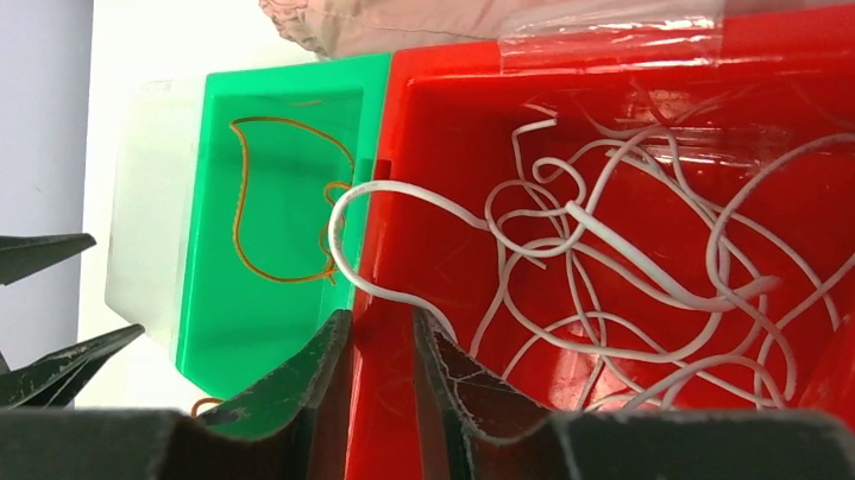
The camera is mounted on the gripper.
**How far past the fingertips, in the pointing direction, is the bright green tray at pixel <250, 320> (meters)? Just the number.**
0.062

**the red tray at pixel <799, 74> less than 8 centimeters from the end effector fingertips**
No.

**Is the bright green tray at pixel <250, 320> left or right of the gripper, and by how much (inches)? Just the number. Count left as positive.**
2.7

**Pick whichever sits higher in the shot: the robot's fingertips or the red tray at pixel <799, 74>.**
The red tray at pixel <799, 74>.

